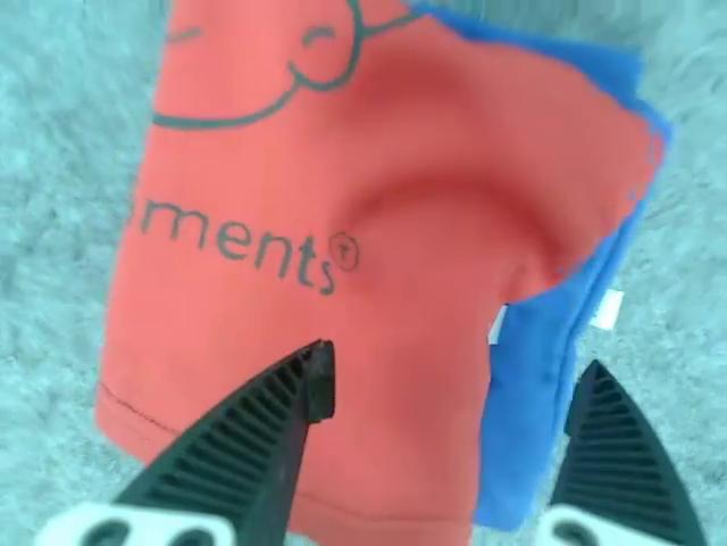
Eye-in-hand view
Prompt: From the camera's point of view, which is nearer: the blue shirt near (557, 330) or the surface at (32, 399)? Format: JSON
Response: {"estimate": "blue shirt near (557, 330)"}

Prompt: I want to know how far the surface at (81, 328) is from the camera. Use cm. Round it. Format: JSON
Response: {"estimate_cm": 22}

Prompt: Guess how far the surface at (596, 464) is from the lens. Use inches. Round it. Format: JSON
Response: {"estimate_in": 4}

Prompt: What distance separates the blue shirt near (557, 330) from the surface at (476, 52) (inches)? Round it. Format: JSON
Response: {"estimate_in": 4}

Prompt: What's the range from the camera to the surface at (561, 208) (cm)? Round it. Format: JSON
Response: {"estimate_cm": 16}

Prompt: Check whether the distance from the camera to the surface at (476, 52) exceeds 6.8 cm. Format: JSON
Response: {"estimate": true}

